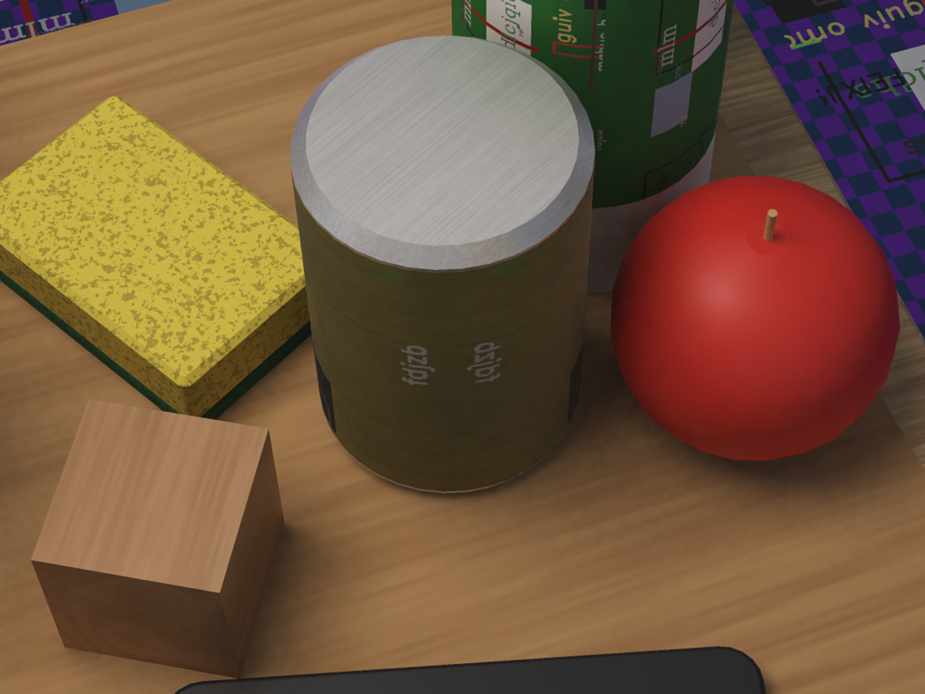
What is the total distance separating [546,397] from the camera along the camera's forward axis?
542 mm

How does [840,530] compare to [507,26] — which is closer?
[507,26]

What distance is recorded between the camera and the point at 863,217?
145.0 centimetres

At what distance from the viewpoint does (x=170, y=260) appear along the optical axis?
579 mm

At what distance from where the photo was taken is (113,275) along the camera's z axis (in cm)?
57.6

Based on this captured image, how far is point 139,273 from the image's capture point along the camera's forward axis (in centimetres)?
57.7

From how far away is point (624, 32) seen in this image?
20.22 inches

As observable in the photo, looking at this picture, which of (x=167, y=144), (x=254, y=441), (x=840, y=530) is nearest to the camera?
(x=254, y=441)

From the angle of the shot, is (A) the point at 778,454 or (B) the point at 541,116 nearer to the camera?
(B) the point at 541,116

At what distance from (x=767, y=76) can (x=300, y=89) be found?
5.84 inches

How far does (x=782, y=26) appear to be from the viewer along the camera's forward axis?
1.55 m

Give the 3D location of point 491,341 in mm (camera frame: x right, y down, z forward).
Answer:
(7, -1, 505)

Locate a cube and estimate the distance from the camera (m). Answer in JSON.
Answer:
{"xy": [161, 537], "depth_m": 0.504}

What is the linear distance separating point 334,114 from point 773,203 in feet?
0.39

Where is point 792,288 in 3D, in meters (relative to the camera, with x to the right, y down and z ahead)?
(0.083, -0.015, 0.519)

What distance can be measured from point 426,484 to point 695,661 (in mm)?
88

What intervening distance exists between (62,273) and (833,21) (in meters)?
1.08

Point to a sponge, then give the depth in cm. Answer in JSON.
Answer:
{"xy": [154, 261], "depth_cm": 57.9}

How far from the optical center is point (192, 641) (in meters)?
0.52
